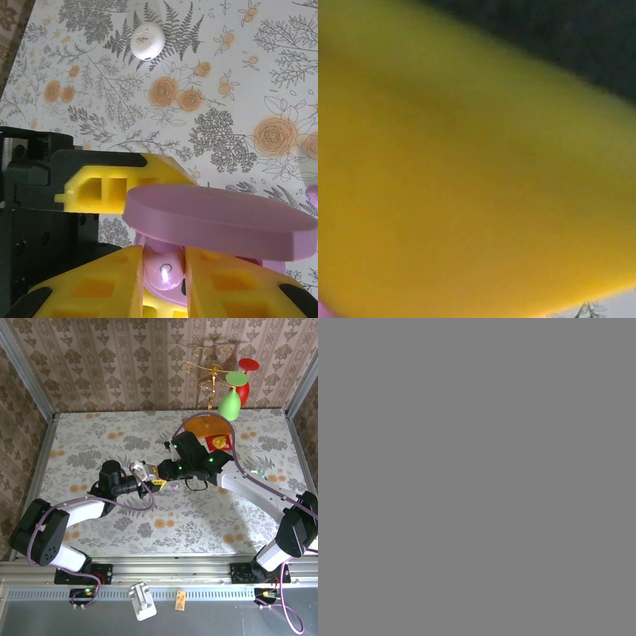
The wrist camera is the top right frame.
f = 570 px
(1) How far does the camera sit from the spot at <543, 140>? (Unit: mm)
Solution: 35mm
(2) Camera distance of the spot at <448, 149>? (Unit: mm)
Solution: 36mm
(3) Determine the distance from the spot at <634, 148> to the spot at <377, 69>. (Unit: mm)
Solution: 16mm
